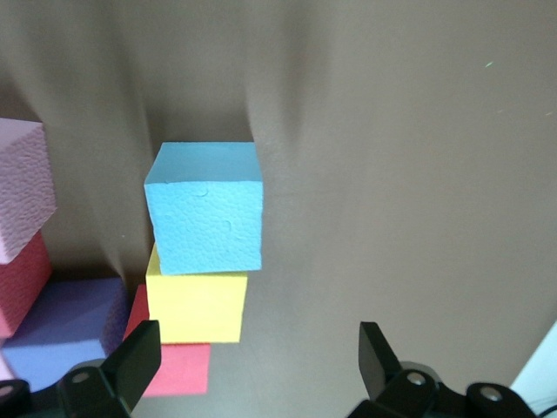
The yellow block @ (197,308) closer than 10 cm to the fingertips?
1. No
2. Yes
2. Yes

pointing at the pink cube @ (23,278): required horizontal and vertical move
1. right: 15.8 cm and up: 1.4 cm
2. left: 15.8 cm and up: 1.4 cm
2. left: 15.8 cm and up: 1.4 cm

Up-down offset from the TCP line to the light blue block @ (204,186), per the wrist camera?
1. down: 7.5 cm
2. up: 7.5 cm
2. up: 7.5 cm

how far ahead of the gripper tips is the light blue block @ (204,186) along its axis
Measure in cm.
1.0 cm

If I'm looking through this camera, how far away is the pink cube @ (23,278)?
1. 21.9 cm
2. 31.8 cm
3. 67.3 cm
4. 46.3 cm
1. 21.9 cm

left or right of the jaws: the light blue block @ (204,186)
1. right
2. left
2. left

